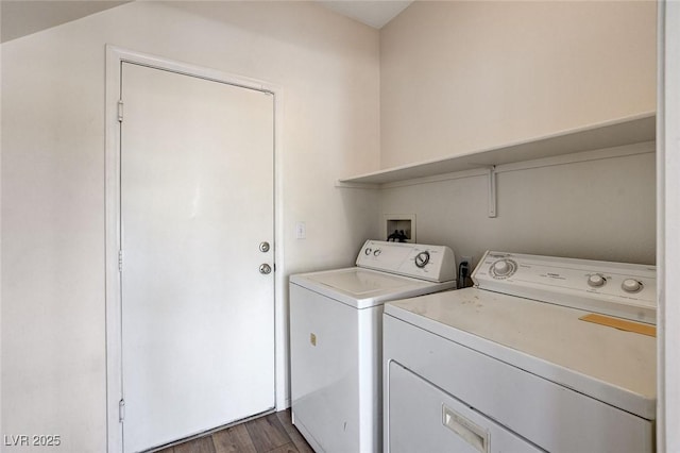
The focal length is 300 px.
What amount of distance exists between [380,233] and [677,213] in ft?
6.61

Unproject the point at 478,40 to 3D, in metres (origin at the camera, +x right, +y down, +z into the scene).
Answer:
(0.77, -1.03, 1.67)

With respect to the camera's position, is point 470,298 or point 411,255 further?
point 411,255

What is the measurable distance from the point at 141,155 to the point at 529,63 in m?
1.99

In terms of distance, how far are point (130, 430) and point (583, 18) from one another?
2.84 metres

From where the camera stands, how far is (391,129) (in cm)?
227

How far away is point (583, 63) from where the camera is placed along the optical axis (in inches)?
49.7

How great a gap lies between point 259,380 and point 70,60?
1944mm

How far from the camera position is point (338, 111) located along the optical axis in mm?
2176

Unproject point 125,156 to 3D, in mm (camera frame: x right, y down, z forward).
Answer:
(-1077, -350, 1504)

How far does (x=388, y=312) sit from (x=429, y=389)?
30 centimetres

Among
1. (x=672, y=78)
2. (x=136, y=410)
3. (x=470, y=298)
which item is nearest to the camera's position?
(x=672, y=78)

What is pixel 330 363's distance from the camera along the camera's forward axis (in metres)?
1.40

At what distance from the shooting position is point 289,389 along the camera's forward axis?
6.40ft

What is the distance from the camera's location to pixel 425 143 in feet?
6.53

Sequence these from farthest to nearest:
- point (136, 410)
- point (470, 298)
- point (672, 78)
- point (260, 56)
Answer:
point (260, 56), point (136, 410), point (470, 298), point (672, 78)

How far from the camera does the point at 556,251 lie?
53.9 inches

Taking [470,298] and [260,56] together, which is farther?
[260,56]

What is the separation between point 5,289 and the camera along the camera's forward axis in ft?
4.25

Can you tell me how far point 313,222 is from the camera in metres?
2.06

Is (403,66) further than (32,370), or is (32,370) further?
(403,66)

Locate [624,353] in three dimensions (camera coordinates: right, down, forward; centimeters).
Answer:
(70, 31, 73)

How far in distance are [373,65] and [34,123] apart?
2075 millimetres
